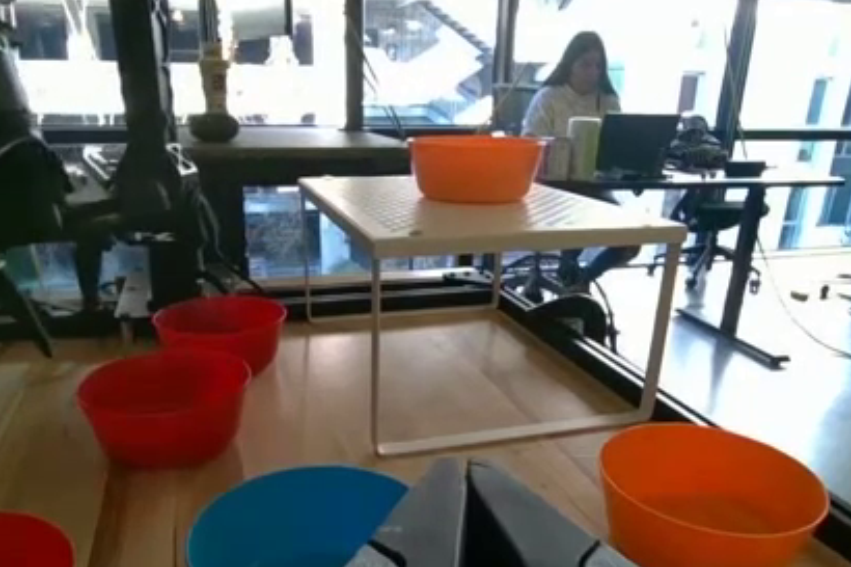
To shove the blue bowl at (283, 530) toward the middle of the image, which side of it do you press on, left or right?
left
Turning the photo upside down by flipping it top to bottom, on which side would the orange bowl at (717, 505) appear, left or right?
right
